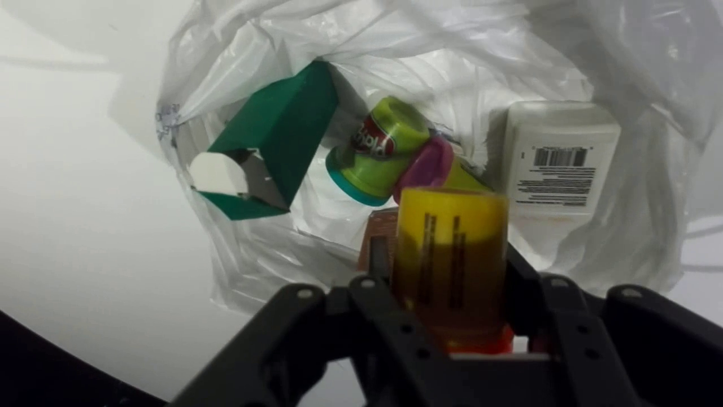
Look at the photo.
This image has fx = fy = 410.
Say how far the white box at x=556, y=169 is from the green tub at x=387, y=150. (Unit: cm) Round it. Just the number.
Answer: 10
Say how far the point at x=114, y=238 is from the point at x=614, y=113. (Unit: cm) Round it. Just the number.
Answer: 44
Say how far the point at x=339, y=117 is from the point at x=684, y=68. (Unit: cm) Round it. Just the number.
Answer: 18
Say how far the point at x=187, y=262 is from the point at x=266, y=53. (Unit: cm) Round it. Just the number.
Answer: 28
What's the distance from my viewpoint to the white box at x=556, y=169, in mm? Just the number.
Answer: 243
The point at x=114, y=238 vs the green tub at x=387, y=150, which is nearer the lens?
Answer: green tub at x=387, y=150
